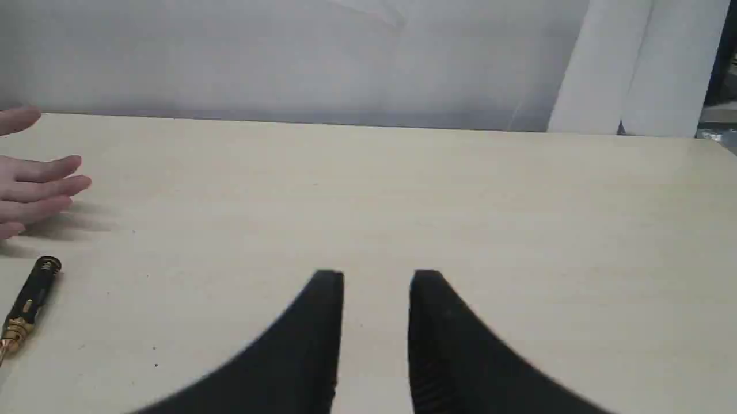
To face the screwdriver seen at 26,308 head-on, the hand should translate 232mm to the left and 128mm down.
Depth-wise, along the approach, the screwdriver seen at 26,308 lies in front of the fingers by 188mm.
